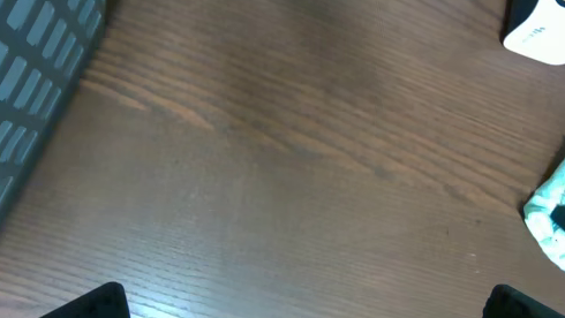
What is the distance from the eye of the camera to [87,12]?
0.277m

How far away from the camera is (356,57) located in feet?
1.276

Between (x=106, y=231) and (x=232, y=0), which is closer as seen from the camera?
(x=106, y=231)

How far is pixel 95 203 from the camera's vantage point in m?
0.332

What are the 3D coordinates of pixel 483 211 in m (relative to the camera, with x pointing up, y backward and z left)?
(-0.057, -0.394, -0.220)

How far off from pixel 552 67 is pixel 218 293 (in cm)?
45.7

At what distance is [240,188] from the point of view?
35.4 centimetres

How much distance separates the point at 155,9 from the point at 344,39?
0.185 meters

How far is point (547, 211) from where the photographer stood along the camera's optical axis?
383 millimetres

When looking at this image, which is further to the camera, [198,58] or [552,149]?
[552,149]

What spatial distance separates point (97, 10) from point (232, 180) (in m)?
0.173

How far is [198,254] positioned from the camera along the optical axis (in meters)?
0.341

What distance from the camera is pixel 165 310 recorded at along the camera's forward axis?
0.331m

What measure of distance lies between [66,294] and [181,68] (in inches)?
8.69

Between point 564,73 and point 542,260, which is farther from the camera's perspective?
point 564,73

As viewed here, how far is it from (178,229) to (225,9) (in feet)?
0.703

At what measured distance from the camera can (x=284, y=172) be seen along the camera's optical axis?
36.3cm

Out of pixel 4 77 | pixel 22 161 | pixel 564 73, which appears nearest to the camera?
pixel 4 77

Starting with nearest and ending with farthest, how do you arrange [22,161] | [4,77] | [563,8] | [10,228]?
[4,77], [22,161], [10,228], [563,8]

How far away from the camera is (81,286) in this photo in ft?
1.058

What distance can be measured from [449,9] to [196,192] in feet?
1.111

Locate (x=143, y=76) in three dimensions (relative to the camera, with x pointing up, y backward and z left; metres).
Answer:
(0.075, -0.351, 0.126)

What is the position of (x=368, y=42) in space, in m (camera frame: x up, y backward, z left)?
(0.123, -0.393, -0.091)
